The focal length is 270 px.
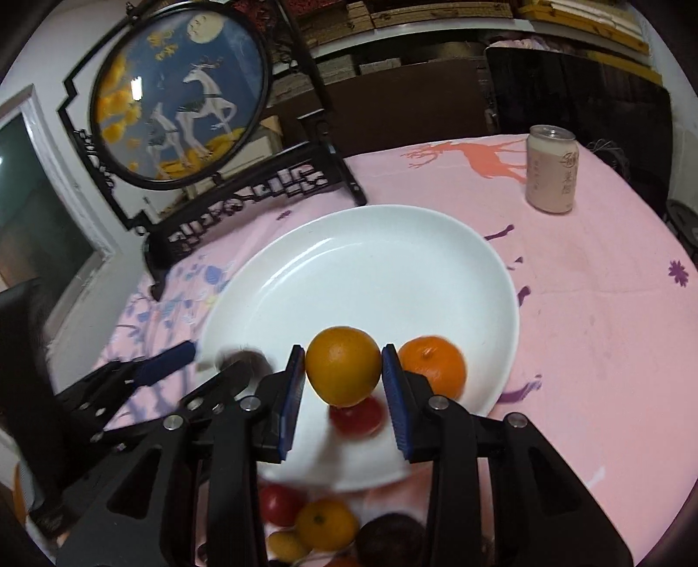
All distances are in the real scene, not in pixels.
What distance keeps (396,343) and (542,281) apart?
5.38 inches

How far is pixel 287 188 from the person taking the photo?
40.0 centimetres

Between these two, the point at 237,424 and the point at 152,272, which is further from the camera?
the point at 152,272

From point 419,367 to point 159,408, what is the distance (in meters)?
0.27

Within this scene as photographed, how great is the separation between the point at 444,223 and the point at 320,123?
249 millimetres

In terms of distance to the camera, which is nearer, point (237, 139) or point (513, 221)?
point (513, 221)

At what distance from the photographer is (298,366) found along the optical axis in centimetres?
10.5

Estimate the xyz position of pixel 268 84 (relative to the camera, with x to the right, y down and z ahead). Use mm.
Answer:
(-109, -283, 290)

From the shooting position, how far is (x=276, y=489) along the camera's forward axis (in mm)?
122

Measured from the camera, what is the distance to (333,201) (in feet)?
1.27

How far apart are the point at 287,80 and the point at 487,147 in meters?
0.94

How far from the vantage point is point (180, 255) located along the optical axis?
16.93 inches

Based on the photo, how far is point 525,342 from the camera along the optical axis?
6.20 inches

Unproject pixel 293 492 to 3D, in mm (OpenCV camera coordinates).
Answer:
(-31, 124, 123)

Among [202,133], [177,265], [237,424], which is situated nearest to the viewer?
[237,424]

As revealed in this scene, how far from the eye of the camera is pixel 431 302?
0.676ft

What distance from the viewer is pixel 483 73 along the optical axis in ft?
2.07

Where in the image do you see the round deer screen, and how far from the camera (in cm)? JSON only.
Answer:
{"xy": [183, 92], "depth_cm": 25.6}

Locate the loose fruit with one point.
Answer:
[323, 524]

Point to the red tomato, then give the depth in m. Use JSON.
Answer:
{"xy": [357, 415], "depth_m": 0.138}
